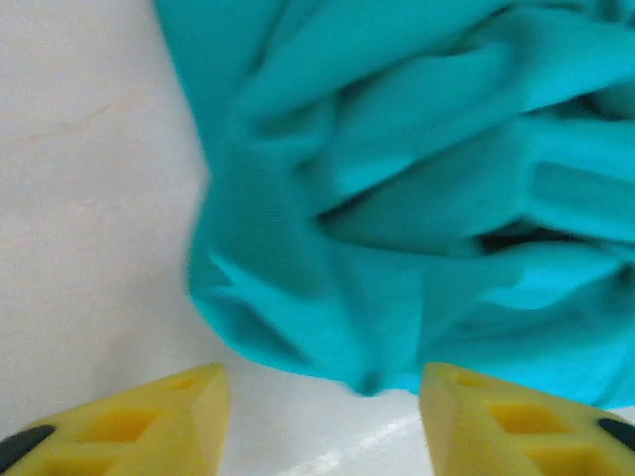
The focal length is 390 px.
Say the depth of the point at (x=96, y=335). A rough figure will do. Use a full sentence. Along the camera's viewing axis, the point at (x=96, y=335) is 130 mm out.
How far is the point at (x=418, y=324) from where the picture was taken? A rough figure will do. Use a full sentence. The point at (x=418, y=324) is at a depth of 105 mm.
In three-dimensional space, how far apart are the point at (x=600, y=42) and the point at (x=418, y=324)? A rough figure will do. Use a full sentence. The direct distance between the point at (x=600, y=42) and the point at (x=418, y=324) works out to 94 mm.
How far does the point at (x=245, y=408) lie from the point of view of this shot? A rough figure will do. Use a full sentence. The distance between the lens and the point at (x=245, y=408) is 143 mm.
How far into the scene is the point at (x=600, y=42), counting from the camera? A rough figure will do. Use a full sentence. The camera sees the point at (x=600, y=42) at a depth of 108 mm.
